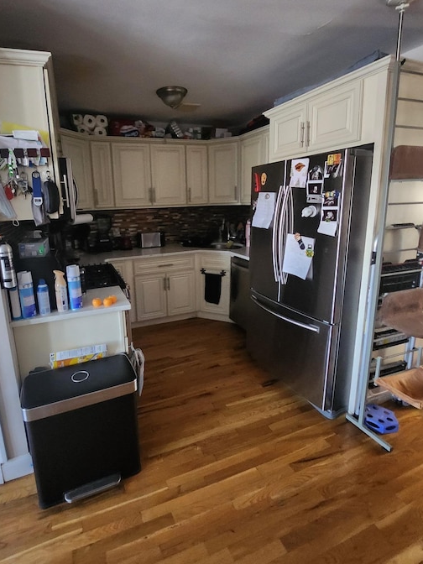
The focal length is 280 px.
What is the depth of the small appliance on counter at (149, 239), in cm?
350.6
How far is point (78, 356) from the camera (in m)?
1.546
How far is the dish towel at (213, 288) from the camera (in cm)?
325.2
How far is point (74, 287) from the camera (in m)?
1.532
